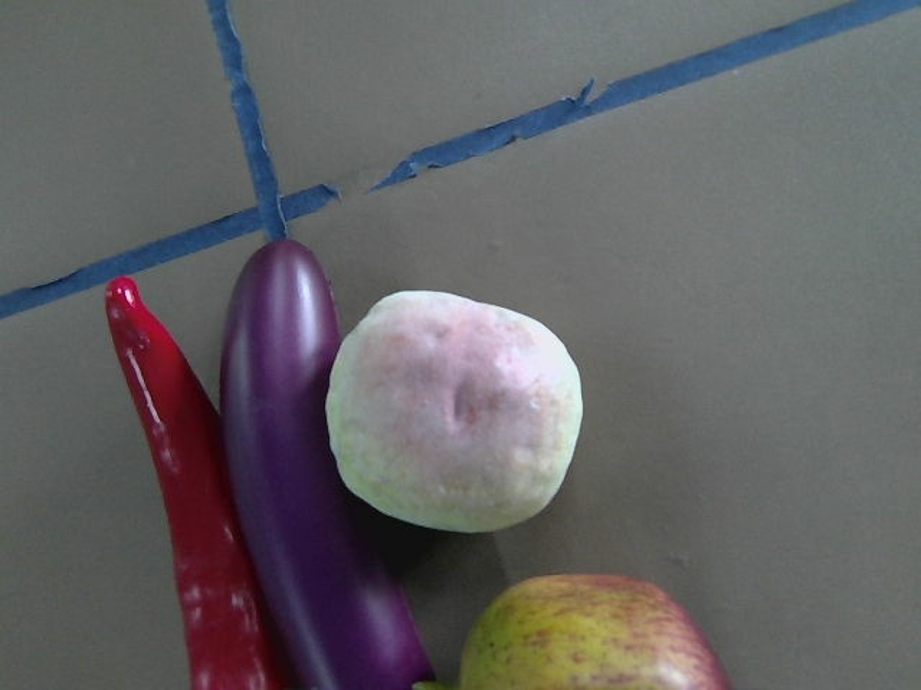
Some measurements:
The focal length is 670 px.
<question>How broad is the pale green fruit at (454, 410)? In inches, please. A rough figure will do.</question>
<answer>around 3 inches</answer>
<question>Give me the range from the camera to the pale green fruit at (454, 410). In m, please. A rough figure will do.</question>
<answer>around 0.18 metres</answer>
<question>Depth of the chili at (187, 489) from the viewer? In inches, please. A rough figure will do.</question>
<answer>around 9 inches</answer>
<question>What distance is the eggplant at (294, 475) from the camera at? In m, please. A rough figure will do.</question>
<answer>around 0.21 metres</answer>
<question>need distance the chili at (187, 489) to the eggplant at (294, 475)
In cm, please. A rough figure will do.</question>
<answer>around 5 centimetres</answer>
